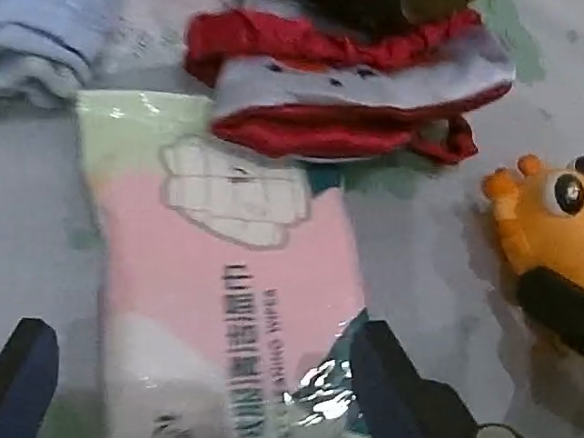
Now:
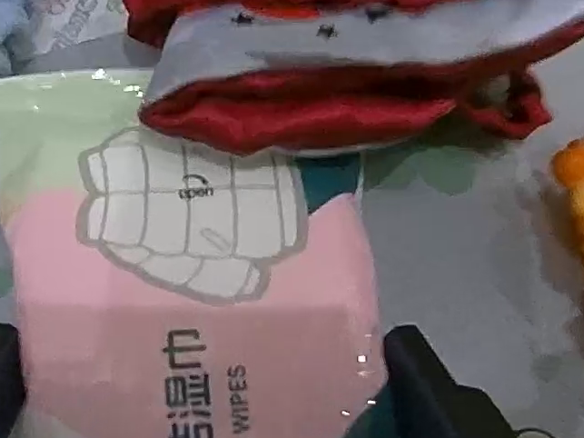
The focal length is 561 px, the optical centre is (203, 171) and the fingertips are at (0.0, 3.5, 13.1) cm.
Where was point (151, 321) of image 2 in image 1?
[213, 258]
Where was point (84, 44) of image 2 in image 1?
[144, 70]
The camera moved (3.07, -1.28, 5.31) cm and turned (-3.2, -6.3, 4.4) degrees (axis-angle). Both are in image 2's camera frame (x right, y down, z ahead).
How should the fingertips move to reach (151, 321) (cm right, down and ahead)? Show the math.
In image 1: (213, 258)
Lens distortion: small
Corrected for the turn = (213, 258) rotated by (3.2, 6.3, -4.4) degrees = (280, 223)
Parallax in x = 280 - 151 = 129 px
Pixels from centre = 280 - 203 = 77 px
Depth = (focal length * move right - pixels from centre * move ahead) / parallax = (561 * 3.07 - 77 * 5.31) / 129 = (1722.27 - 408.87) / 129 = 1313.4 / 129 = 10.2 cm
Right of the camera = (x - centre x) * depth / focal length = (151 - 203) * 10.2 / 561 = -0.9 cm
Down from the camera = (y - centre y) * depth / focal length = (321 - 171) * 10.2 / 561 = 2.7 cm
From the fingertips = (right, down, depth) - fingertips = (-0.9, 2.7, 10.2) - (0.0, 3.5, 13.1) = (-0.9, -0.8, -2.9) cm
Would closing now pinch that exact spot? maybe
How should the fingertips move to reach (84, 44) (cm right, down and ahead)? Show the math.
In image 1: (144, 70)
Lens distortion: small
Corrected for the turn = (144, 70) rotated by (3.2, 6.3, -4.4) degrees = (197, 41)
Parallax in x = 197 - 84 = 113 px
Pixels from centre = 197 - 203 = -6 px
Depth = (focal length * move right - pixels from centre * move ahead) / parallax = (561 * 3.07 - (-6) * 5.31) / 113 = (1722.27 - (-31.86)) / 113 = 1754.13 / 113 = 15.5 cm
Right of the camera = (x - centre x) * depth / focal length = (84 - 203) * 15.5 / 561 = -3.3 cm
Down from the camera = (y - centre y) * depth / focal length = (44 - 171) * 15.5 / 561 = -3.5 cm
From the fingertips = (right, down, depth) - fingertips = (-3.3, -3.5, 15.5) - (0.0, 3.5, 13.1) = (-3.3, -7.0, 2.4) cm
Would closing now pinch that exact spot? no
